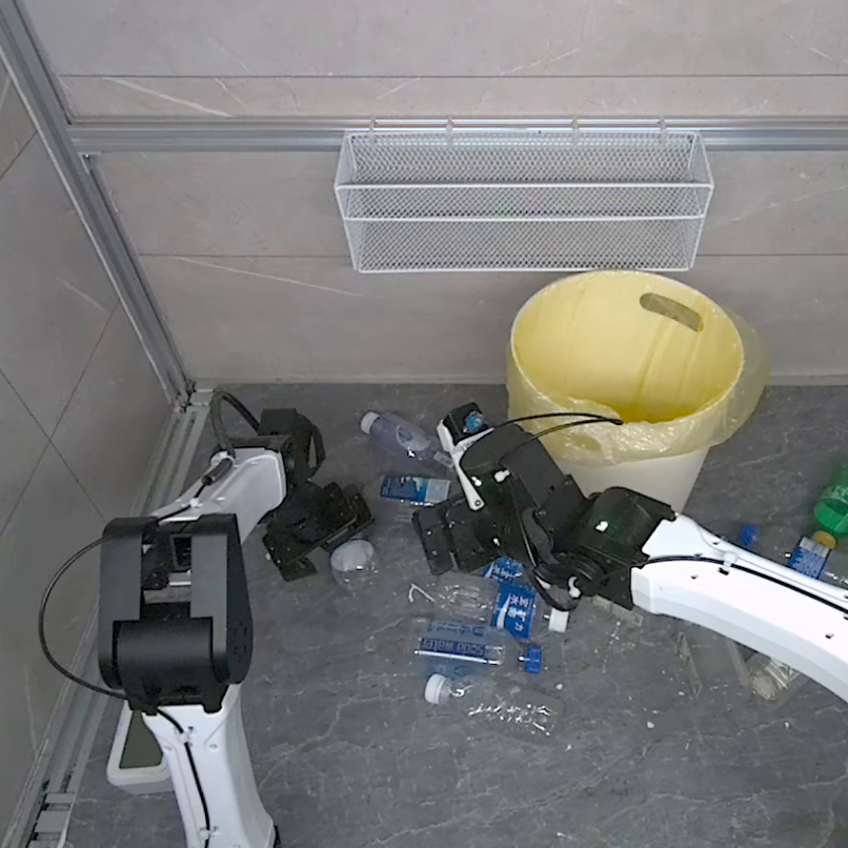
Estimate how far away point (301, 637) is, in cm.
95.9
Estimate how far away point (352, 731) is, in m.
0.883
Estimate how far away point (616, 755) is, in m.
0.864
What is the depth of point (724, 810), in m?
0.829
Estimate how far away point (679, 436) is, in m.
0.774
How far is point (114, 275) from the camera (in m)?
1.068
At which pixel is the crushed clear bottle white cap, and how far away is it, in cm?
(440, 690), 88.0 cm
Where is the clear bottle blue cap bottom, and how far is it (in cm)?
(448, 638), 88.5 cm
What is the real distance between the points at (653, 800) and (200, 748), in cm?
48.8
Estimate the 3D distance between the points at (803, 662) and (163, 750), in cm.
47.1
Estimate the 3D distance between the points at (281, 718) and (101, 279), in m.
0.643
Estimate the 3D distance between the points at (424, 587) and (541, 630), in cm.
16.7
